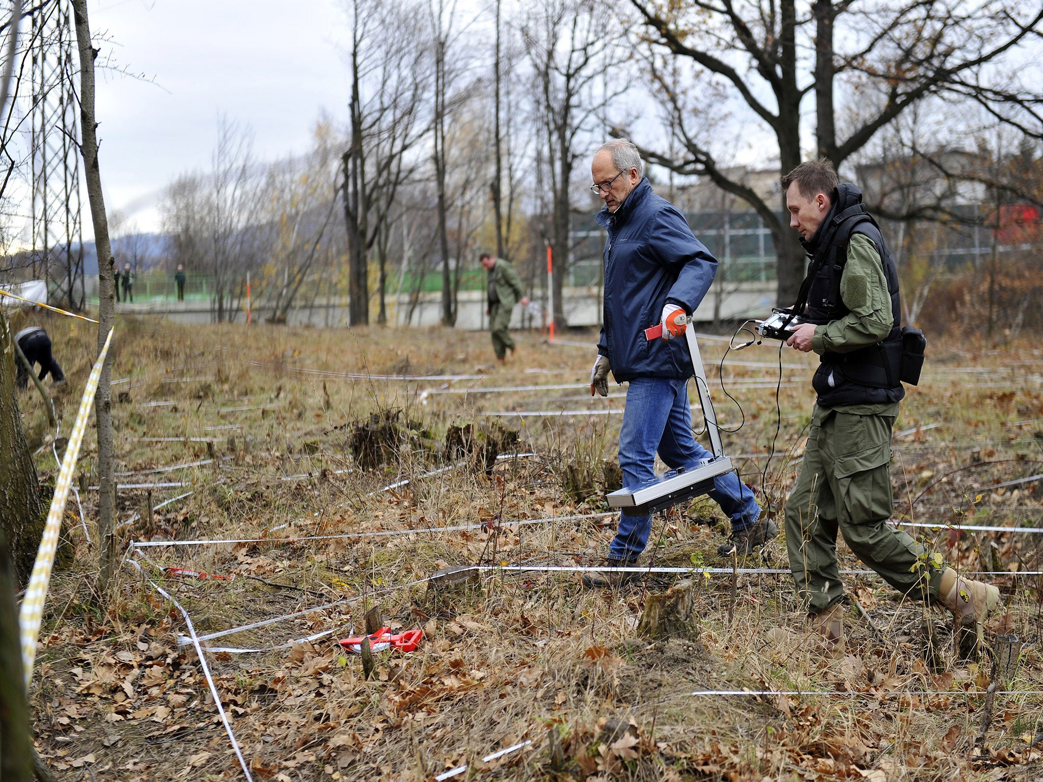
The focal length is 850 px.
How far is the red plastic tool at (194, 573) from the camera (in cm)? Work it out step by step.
Opposite edges: (163, 569), (231, 579)
True size across the line of sight ~ 36.5 cm
Size in pixels = sqrt((231 - 163)**2 + (579 - 569)**2) = 69 px
Depth = focal length * true size / size in pixels = 850 * 36.5 / 69 = 449.6 cm
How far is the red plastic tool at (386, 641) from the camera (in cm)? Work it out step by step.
Opposite edges: (340, 640), (422, 638)
True size across the line of sight ~ 35.9 cm
Size in pixels = sqrt((422 - 340)**2 + (640 - 638)**2) = 82 px
Depth = focal length * true size / size in pixels = 850 * 35.9 / 82 = 372.1 cm
